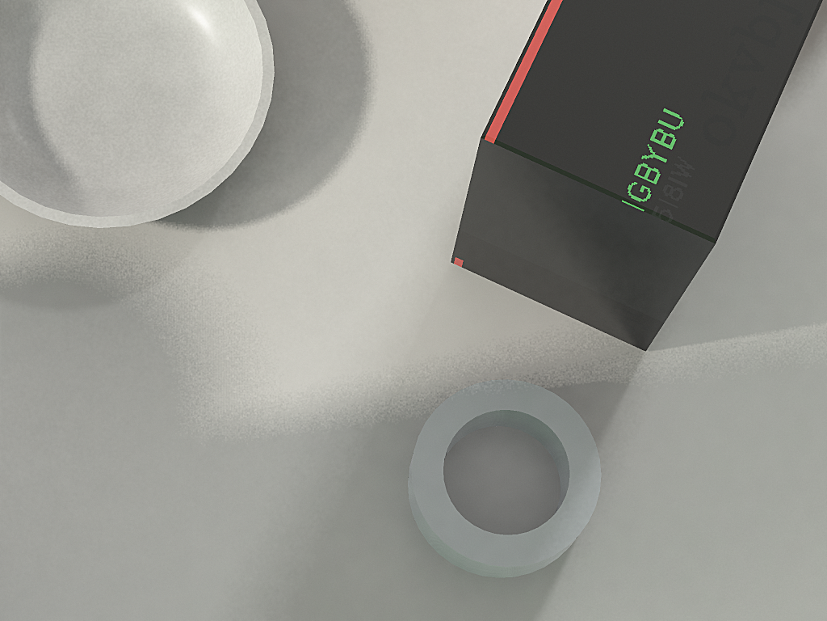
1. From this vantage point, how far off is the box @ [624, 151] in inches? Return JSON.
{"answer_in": 17.6}
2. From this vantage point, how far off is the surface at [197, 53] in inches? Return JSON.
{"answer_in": 21.4}
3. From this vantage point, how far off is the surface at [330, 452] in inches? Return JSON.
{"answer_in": 20.5}
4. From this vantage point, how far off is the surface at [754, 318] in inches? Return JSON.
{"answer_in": 21.1}
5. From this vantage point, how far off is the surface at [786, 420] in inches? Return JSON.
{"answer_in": 20.9}
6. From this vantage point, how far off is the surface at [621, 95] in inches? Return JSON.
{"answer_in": 17.7}
